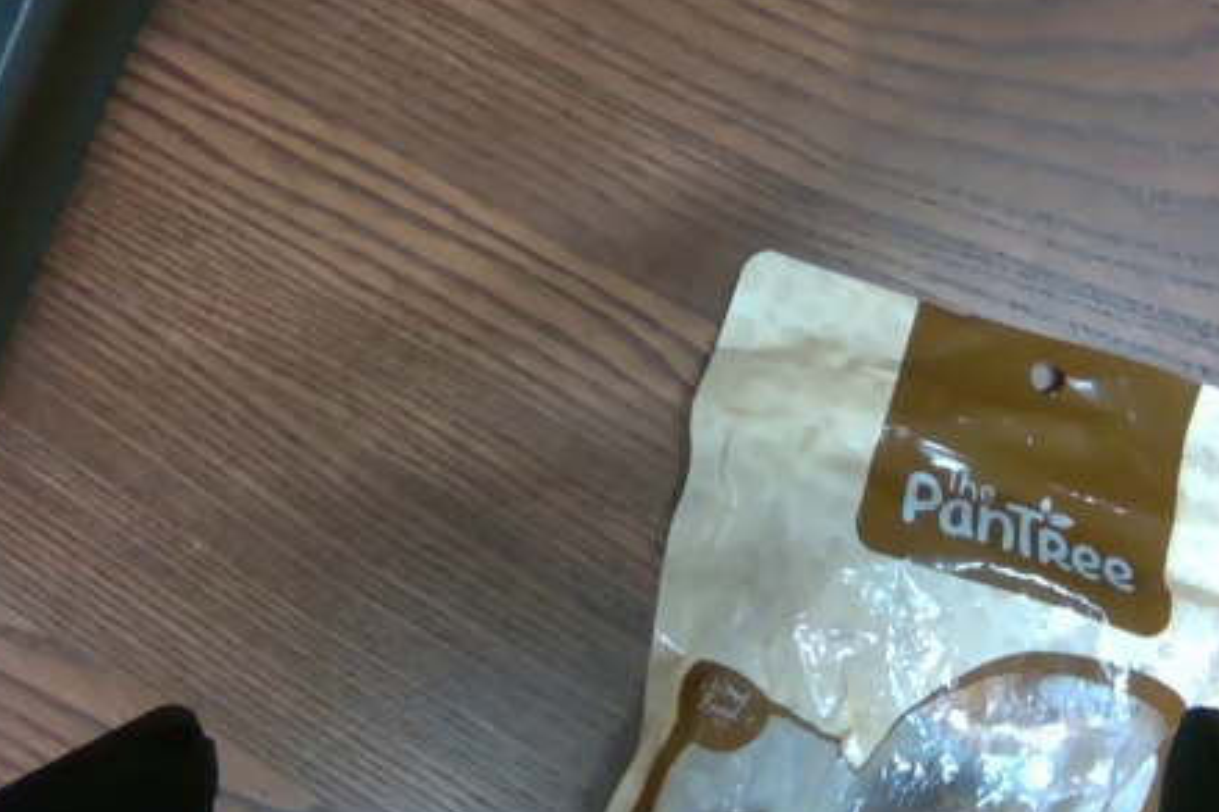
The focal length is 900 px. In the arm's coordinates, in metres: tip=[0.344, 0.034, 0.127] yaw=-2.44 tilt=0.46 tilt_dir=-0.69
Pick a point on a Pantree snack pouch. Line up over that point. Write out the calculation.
Pantree snack pouch: pixel (1012, 550)
Spot straight below the gripper: (712, 583)
Error right in the image ≈ 0.066 m
Error up in the image ≈ 0.012 m
Image right, in the arm's axes = (cos(yaw), sin(yaw)) = (cos(-2.44), sin(-2.44)) = (-0.764, -0.645)
Image up, in the arm's axes = (-sin(yaw), cos(yaw)) = (0.645, -0.764)
Move = error right × image right + error up × image up = 0.066 × (-0.764, -0.645) + 0.012 × (0.645, -0.764) = (-0.043, -0.052) m
Goal = tip + move = (0.344, 0.034) + (-0.043, -0.052) = (0.301, -0.018) m
Distance to move = √((-0.043)² + (-0.052)²) = 0.067 m
Already lined up (within 0.02 m)? 0.067 ≥ 0.02, so no
